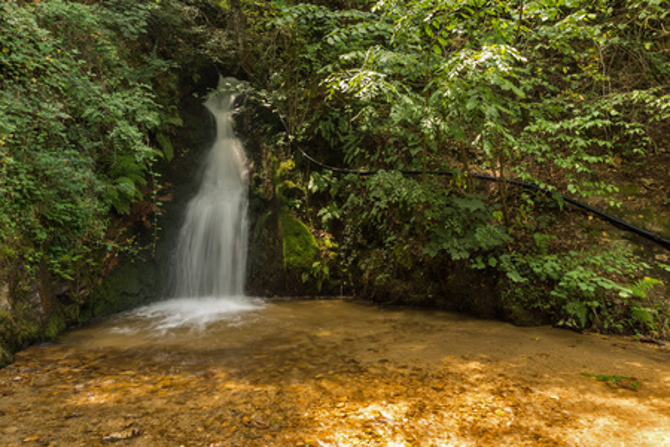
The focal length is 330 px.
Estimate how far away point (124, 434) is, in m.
2.201
